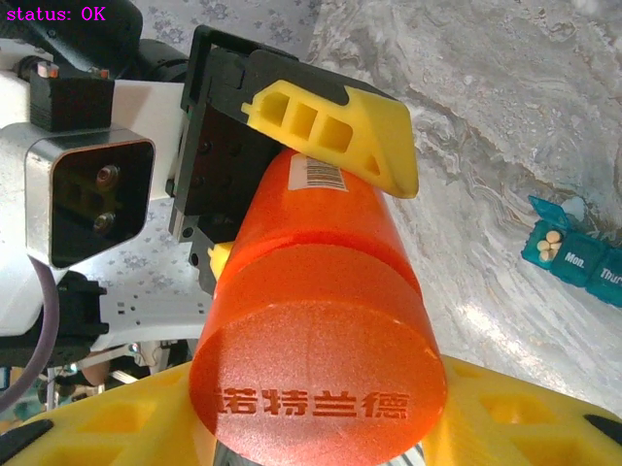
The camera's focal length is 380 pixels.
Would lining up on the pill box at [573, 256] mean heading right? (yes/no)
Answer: Yes.
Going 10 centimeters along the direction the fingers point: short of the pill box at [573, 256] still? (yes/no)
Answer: Yes.
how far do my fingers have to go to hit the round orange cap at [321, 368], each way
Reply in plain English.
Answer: 0.0 centimeters right, 2.0 centimeters up and 1.8 centimeters back in the gripper frame.
